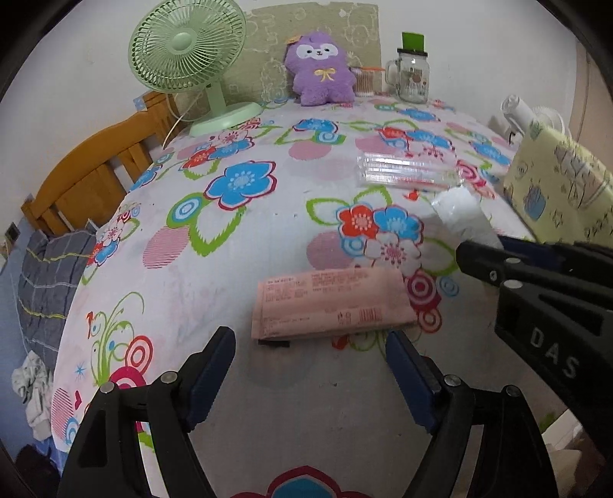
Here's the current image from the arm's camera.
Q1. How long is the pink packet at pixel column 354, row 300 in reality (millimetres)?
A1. Looks like 93 millimetres.

